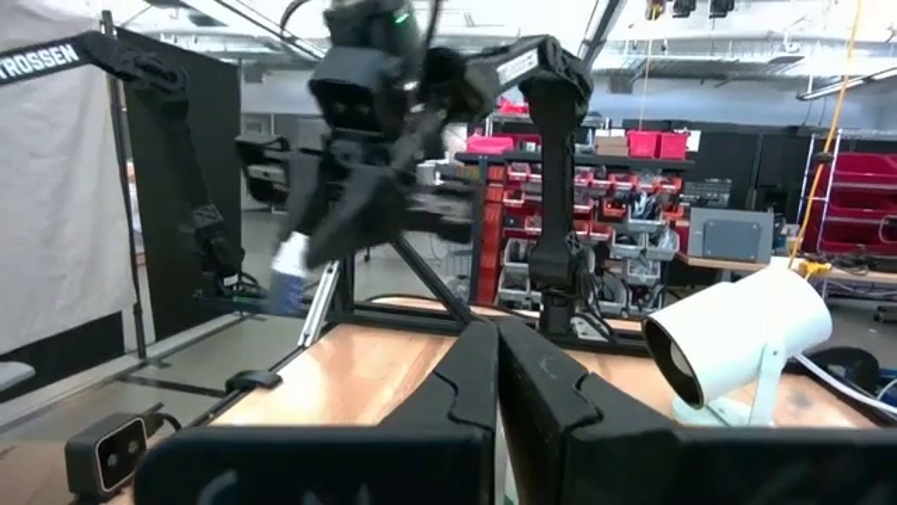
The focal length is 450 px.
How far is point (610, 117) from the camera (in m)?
4.492
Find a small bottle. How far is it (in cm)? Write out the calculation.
Position in the image: (288, 265)
Endpoints: (283, 314), (294, 233)
Size in the image = √((294 - 283)² + (314 - 233)²) = 82 px
Real size ≈ 4.7 cm
Distance from the camera = focal length · real size / size in the image = 450 · 4.7 / 82 = 25.8 cm
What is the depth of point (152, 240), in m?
2.343
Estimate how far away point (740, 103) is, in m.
4.243
